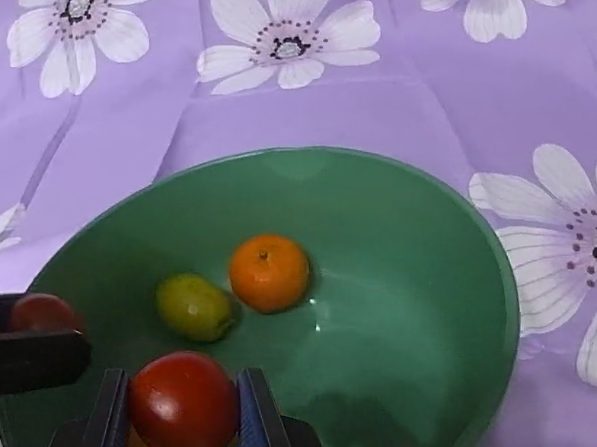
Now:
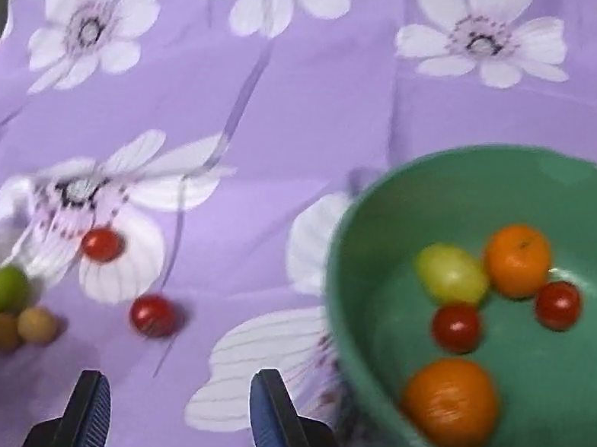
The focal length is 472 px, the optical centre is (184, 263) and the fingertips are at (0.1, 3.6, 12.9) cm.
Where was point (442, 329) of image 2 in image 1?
[170, 368]
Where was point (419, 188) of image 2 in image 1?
[143, 222]
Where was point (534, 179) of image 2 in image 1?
[269, 182]
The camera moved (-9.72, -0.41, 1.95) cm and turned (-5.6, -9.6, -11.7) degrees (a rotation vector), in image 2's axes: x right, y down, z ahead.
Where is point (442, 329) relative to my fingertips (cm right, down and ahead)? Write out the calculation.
In image 1: (170, 368)
Lens distortion: too large to triangulate
Depth by eye ≈ 19.7 cm
Right of the camera ≈ 12.1 cm
Down from the camera ≈ 3.1 cm
Offset = (right, down, depth) - fingertips = (12.1, 3.1, 19.7) - (0.1, 3.6, 12.9) = (12.0, -0.5, 6.8) cm
Would the fingertips close on that exact spot? no
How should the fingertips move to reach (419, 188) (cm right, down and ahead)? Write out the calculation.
In image 1: (143, 222)
Lens distortion: too large to triangulate
Depth by eye ≈ 21.3 cm
Right of the camera ≈ 11.7 cm
Down from the camera ≈ -3.8 cm
Offset = (right, down, depth) - fingertips = (11.7, -3.8, 21.3) - (0.1, 3.6, 12.9) = (11.6, -7.4, 8.4) cm
Would the fingertips close on that exact spot? no
